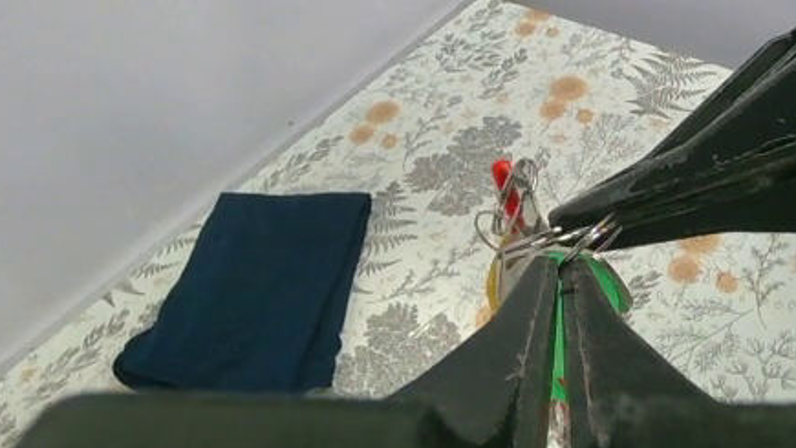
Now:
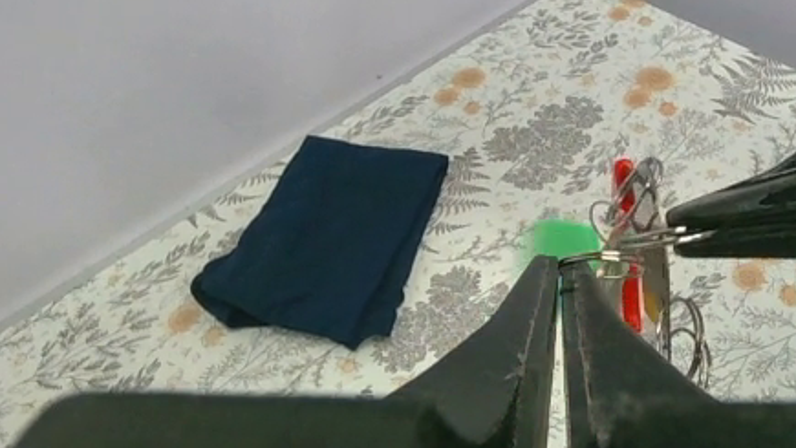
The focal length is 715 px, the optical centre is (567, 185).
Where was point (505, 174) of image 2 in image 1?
[431, 204]
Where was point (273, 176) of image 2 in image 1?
[190, 240]
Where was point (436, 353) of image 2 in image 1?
[382, 394]
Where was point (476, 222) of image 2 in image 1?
[407, 256]
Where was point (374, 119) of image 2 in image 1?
[290, 167]
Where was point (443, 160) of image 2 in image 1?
[365, 198]
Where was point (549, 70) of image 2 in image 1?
[463, 93]
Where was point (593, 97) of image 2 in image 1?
[510, 115]
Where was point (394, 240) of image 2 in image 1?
[323, 287]
